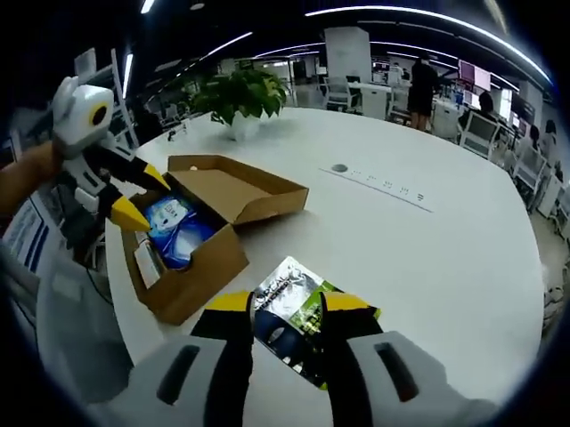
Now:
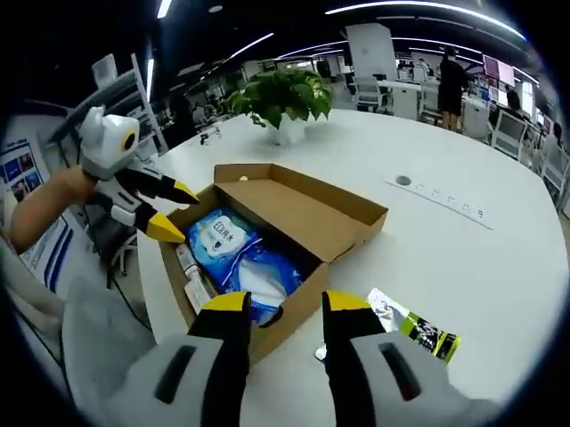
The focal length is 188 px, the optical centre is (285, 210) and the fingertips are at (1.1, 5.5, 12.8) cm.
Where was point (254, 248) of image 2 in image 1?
[189, 220]
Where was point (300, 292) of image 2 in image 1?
[207, 245]
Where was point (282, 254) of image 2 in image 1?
[208, 223]
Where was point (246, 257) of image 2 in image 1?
[182, 228]
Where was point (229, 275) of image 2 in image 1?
[168, 242]
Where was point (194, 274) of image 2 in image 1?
[145, 246]
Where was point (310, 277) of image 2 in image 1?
[216, 234]
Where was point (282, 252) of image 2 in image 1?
[208, 221]
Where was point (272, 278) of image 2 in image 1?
[198, 242]
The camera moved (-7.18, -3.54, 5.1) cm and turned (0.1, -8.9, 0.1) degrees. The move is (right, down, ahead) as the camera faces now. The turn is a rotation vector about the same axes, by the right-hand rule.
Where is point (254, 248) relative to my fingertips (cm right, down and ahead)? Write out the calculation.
Same point in image 1: (189, 220)
Lens distortion: too large to triangulate
Estimated depth ≈ 25.9 cm
Right of the camera = (x - centre x) · depth / focal length = (254 - 285) · 25.9 / 188 = -4.3 cm
Down from the camera = (y - centre y) · depth / focal length = (248 - 210) · 25.9 / 188 = 5.2 cm
From the fingertips = (right, down, depth) - fingertips = (-4.3, 5.2, 25.9) - (1.1, 5.5, 12.8) = (-5.4, -0.3, 13.1) cm
If I closed now, would that point be between the fingertips? no
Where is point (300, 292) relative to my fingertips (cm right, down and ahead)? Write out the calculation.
Same point in image 1: (207, 245)
Lens distortion: too large to triangulate
Estimated depth ≈ 16.2 cm
Right of the camera ≈ 1.4 cm
Down from the camera ≈ 7.6 cm
From the fingertips = (right, down, depth) - fingertips = (1.4, 7.6, 16.2) - (1.1, 5.5, 12.8) = (0.3, 2.1, 3.4) cm
If I closed now, would that point be between the fingertips? no
